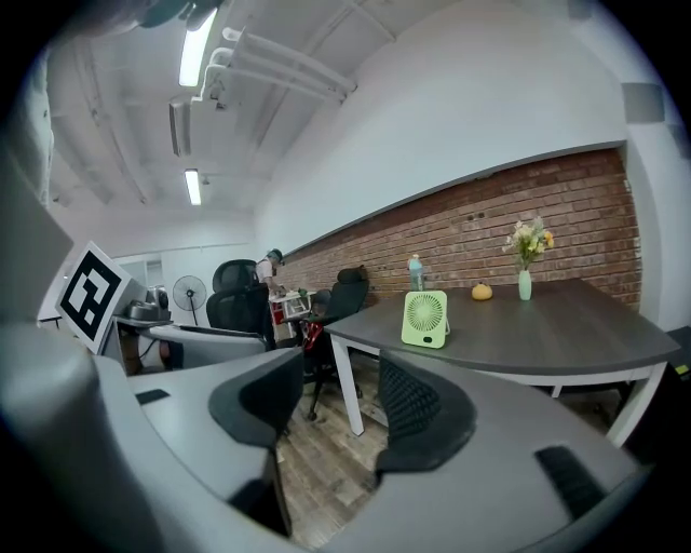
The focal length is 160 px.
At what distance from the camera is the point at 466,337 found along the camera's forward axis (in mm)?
396

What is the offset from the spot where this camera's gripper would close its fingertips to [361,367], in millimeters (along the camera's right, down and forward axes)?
(181, 915, 1416)

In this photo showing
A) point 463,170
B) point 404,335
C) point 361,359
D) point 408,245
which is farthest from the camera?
point 361,359

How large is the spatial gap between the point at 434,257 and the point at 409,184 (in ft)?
1.77

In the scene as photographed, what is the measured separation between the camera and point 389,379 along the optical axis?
0.08 meters

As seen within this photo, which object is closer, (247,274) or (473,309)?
(473,309)

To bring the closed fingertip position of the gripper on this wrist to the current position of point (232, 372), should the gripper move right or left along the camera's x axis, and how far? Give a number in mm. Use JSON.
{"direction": "left", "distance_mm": 37}

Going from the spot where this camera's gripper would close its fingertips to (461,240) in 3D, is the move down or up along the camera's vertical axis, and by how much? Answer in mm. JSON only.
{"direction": "up", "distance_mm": 263}

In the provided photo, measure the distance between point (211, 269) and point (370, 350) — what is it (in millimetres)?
4444

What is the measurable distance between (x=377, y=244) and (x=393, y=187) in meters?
0.51

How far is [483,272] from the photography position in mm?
835

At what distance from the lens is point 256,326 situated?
90.7cm

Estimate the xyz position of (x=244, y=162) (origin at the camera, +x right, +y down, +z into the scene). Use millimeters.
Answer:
(-1760, -1954, 2301)

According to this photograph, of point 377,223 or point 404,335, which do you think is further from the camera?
point 377,223

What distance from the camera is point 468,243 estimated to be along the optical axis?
883mm

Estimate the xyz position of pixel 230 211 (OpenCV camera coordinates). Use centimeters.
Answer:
(-307.3, -167.2, 375.0)

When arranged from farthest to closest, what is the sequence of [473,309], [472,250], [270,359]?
[472,250] → [473,309] → [270,359]

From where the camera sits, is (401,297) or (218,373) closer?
(218,373)

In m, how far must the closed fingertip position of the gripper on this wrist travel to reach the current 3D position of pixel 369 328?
0.58

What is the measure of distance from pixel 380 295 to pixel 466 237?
85.8 cm

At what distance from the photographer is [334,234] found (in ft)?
6.08

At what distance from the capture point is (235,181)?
276.7 centimetres

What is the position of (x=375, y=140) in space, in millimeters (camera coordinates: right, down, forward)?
(254, -1079, 1110)

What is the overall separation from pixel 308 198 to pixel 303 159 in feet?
1.95

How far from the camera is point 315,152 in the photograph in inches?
67.36

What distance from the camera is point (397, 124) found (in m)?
0.94

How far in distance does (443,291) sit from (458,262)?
0.697 ft
